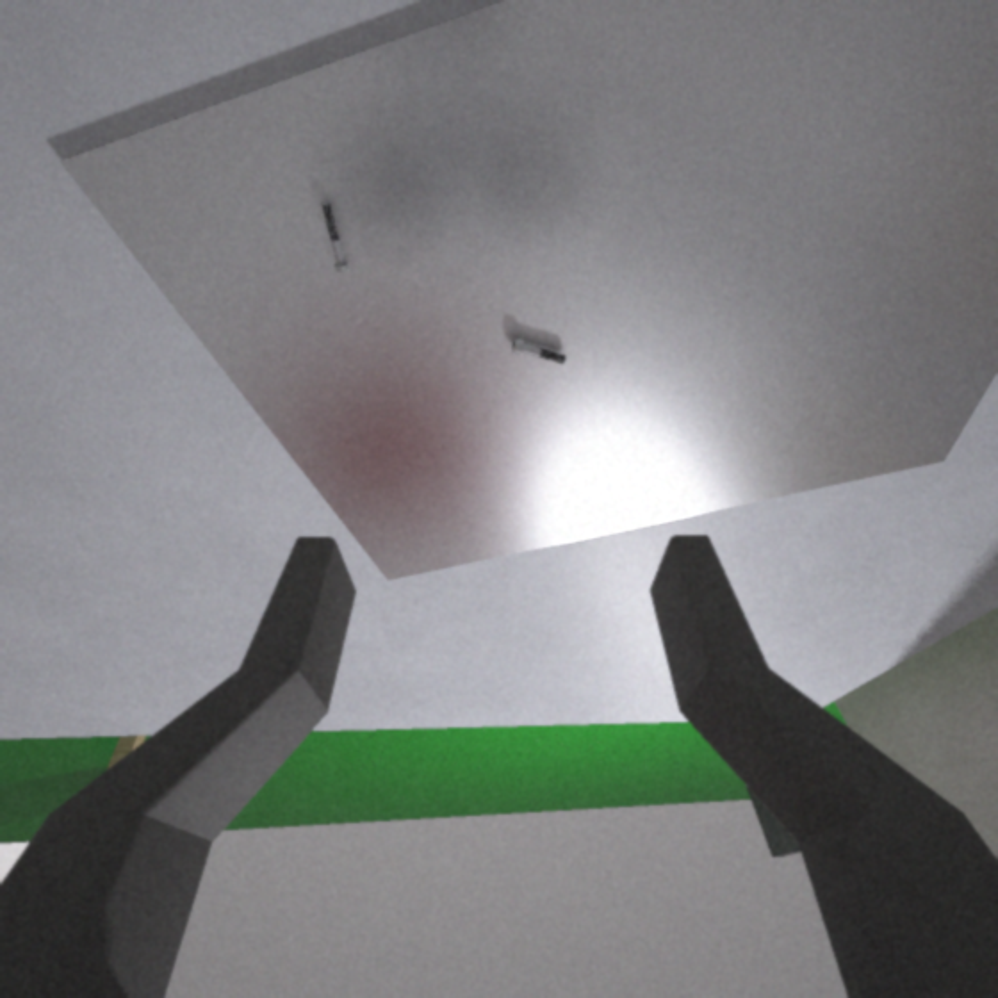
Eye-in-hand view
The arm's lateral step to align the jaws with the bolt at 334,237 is 5 centimeters left.
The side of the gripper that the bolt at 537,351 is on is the right.
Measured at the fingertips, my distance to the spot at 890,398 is 23 centimeters.
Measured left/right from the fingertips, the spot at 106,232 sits 12 centimeters left.
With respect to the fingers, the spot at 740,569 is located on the right.
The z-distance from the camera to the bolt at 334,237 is 16 centimeters.
